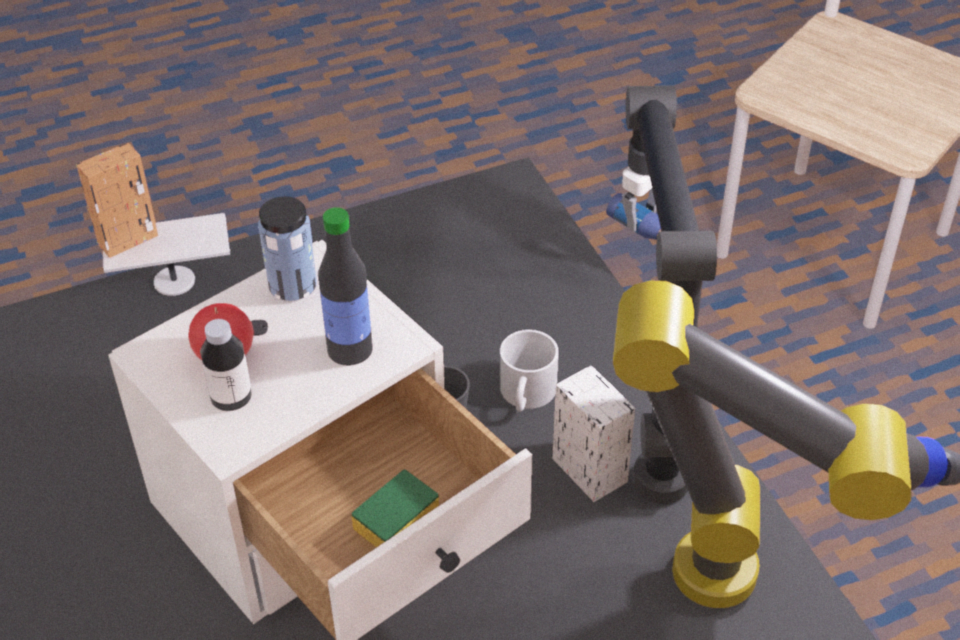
line length the jar at (x=287, y=248) to the box at (x=592, y=433): 0.5 m
the mug at (x=528, y=358) observed depth: 2.2 m
distance camera to the bottle at (x=344, y=294): 1.7 m
the box at (x=592, y=433) or pixel (x=371, y=94) farther away: Pixel (x=371, y=94)
camera range to pixel (x=166, y=209): 3.5 m
farther from camera (the jar at (x=287, y=248) vs pixel (x=854, y=217)): Pixel (x=854, y=217)
